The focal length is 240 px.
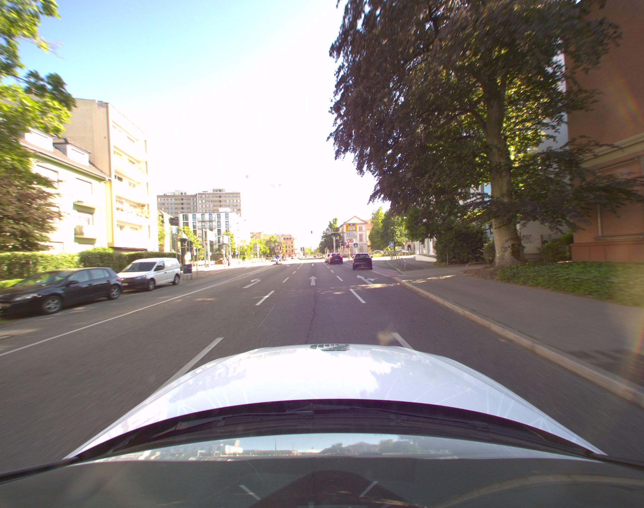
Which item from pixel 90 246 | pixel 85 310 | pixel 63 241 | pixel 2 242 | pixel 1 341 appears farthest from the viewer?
pixel 90 246

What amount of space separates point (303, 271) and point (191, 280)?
922 cm

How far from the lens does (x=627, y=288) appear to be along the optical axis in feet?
17.9

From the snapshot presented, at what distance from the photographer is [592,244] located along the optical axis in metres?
10.3

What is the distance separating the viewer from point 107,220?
2509cm

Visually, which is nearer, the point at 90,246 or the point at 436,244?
the point at 436,244

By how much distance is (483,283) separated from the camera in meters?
9.43

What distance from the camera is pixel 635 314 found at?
4.58m

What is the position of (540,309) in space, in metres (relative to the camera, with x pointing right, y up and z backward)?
(4.77, -1.27, -5.38)

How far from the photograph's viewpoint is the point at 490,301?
6486 mm

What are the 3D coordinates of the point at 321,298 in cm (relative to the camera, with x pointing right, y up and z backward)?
(-16, -155, -830)

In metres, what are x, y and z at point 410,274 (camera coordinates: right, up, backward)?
(5.71, -1.47, -16.32)

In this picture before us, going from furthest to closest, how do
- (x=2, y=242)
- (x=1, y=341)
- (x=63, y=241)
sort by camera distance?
(x=63, y=241) > (x=2, y=242) > (x=1, y=341)

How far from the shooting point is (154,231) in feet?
127

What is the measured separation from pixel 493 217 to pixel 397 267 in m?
12.5

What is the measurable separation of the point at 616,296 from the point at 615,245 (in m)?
6.27

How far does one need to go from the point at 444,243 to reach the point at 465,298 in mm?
13254

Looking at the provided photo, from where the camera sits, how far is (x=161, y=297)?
10533 millimetres

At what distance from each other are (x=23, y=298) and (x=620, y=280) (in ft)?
54.6

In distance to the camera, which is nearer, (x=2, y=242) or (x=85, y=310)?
(x=85, y=310)

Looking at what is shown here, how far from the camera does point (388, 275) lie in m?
16.1

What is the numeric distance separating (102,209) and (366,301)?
1186 inches
